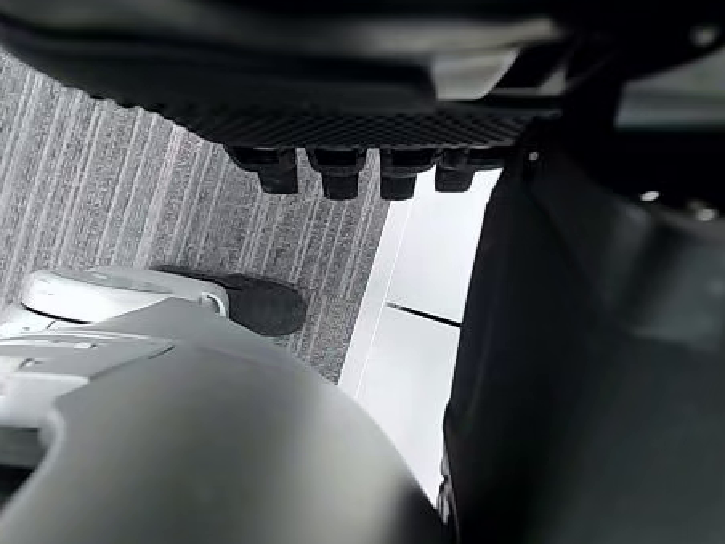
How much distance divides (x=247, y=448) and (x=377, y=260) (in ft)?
1.80

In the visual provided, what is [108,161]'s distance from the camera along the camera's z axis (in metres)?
0.55

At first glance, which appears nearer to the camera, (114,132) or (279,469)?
(279,469)

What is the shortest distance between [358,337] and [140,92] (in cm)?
55.9

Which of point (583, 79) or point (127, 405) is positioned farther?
point (127, 405)

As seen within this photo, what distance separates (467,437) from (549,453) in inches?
0.67

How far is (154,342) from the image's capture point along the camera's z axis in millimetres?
118

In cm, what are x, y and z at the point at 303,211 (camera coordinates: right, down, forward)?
(-7.5, -7.8, 60.9)

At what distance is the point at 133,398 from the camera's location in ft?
0.27

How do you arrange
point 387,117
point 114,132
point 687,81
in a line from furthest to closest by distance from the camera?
1. point 114,132
2. point 387,117
3. point 687,81

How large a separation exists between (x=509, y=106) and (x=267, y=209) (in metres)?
0.56

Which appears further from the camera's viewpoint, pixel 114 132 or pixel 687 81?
pixel 114 132

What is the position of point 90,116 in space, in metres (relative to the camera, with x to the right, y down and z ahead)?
(-0.306, -0.175, 0.539)

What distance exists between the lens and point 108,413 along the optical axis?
75mm

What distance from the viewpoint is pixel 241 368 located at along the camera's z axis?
10.5 centimetres

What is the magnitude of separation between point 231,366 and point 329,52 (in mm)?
74

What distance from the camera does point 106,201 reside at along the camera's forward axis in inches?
21.69

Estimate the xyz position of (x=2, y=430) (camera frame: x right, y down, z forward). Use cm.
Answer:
(-5.6, 2.5, 7.4)

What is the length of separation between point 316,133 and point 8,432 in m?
0.07

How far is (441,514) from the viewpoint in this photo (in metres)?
0.08

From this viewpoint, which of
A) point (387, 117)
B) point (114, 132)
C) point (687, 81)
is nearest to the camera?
point (687, 81)

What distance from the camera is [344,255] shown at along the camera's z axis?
62.7 centimetres

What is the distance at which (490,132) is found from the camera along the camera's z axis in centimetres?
7.2
